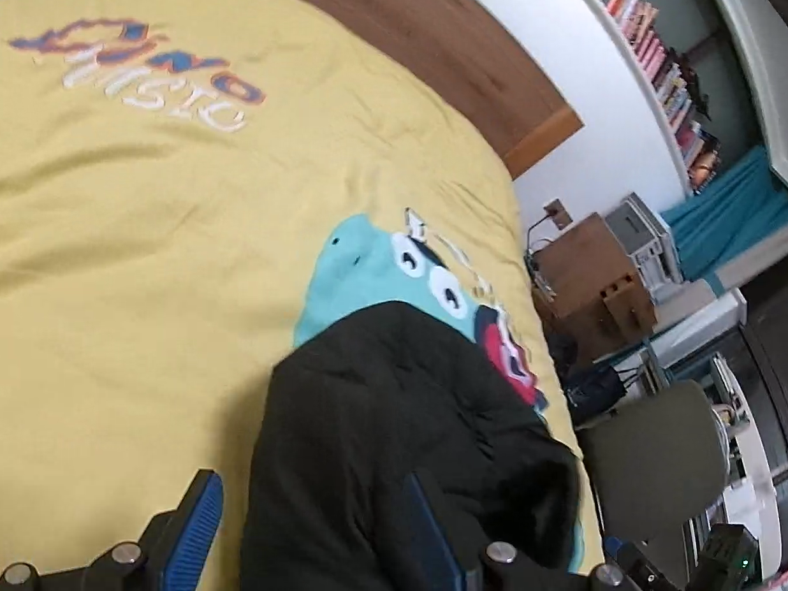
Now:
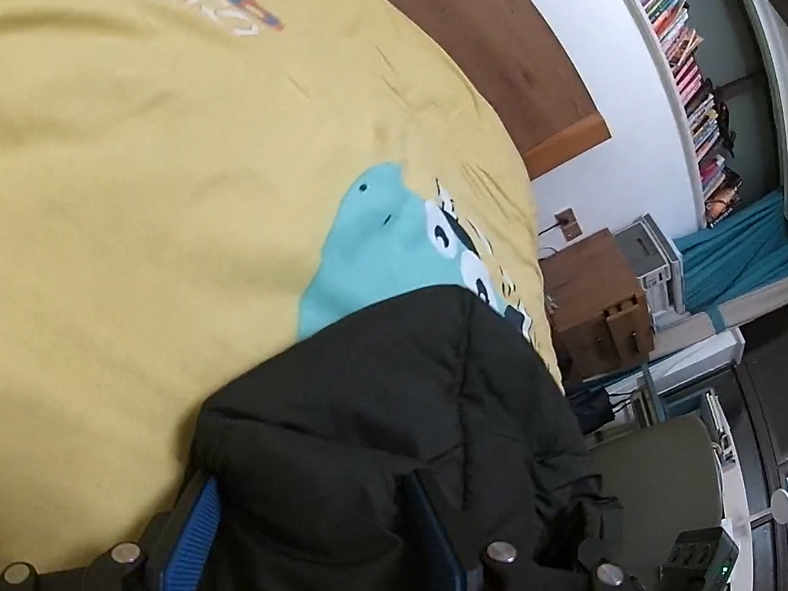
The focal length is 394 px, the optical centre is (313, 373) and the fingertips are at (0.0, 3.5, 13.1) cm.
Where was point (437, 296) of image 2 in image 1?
[381, 310]
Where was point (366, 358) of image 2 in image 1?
[328, 359]
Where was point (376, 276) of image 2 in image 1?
[347, 305]
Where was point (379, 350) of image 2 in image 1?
[336, 354]
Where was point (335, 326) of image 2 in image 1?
[305, 345]
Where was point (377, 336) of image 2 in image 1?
[336, 346]
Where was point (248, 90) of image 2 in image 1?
[244, 183]
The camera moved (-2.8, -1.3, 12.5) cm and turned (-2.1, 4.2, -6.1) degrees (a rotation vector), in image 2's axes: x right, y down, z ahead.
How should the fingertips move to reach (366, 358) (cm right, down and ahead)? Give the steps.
In image 1: (328, 359)
Lens distortion: small
With the camera's turn undone = (328, 359) rotated by (2.1, -4.2, 6.1) degrees = (301, 345)
Disparity in x = 301 - 366 = -65 px
Pixels from centre = 301 - 313 = -12 px
Depth = (focal length × move right - pixels from centre × move ahead) / disparity = (394 × (-2.8) - (-12) × 12.5) / (-65) = (-1103.2 - (-150)) / (-65) = -953.2 / (-65) = 14.7 cm
Right of the camera = (x - centre x) × depth / focal length = (366 - 313) × 14.7 / 394 = 2.0 cm
Down from the camera = (y - centre y) × depth / focal length = (358 - 373) × 14.7 / 394 = -0.6 cm
Offset = (right, down, depth) - fingertips = (2.0, -0.6, 14.7) - (0.0, 3.5, 13.1) = (2.0, -4.1, 1.6) cm
Would closing now pinch that exact spot? no
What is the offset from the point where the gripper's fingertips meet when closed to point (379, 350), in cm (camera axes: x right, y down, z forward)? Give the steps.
In image 1: (336, 354)
Lens distortion: small
With the camera's turn undone = (336, 354) rotated by (2.1, -4.2, 6.1) degrees = (310, 341)
Disparity in x = 310 - 379 = -69 px
Pixels from centre = 310 - 313 = -3 px
Depth = (focal length × move right - pixels from centre × move ahead) / disparity = (394 × (-2.8) - (-3) × 12.5) / (-69) = (-1103.2 - (-37.5)) / (-69) = -1065.7 / (-69) = 15.4 cm
Right of the camera = (x - centre x) × depth / focal length = (379 - 313) × 15.4 / 394 = 2.6 cm
Down from the camera = (y - centre y) × depth / focal length = (350 - 373) × 15.4 / 394 = -0.9 cm
Offset = (right, down, depth) - fingertips = (2.6, -0.9, 15.4) - (0.0, 3.5, 13.1) = (2.6, -4.4, 2.3) cm
Would closing now pinch that exact spot? no
